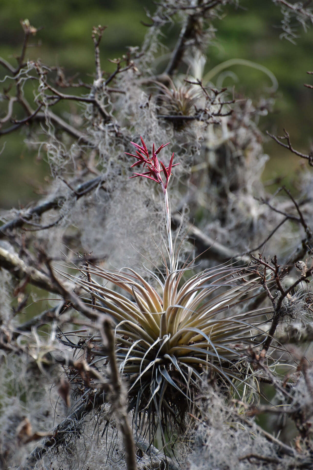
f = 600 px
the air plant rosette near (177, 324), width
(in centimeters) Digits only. 27.8
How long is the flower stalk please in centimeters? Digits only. 22.4
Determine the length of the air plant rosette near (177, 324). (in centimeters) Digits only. 44.2
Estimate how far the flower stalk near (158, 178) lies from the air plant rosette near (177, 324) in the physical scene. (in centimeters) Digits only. 23.8
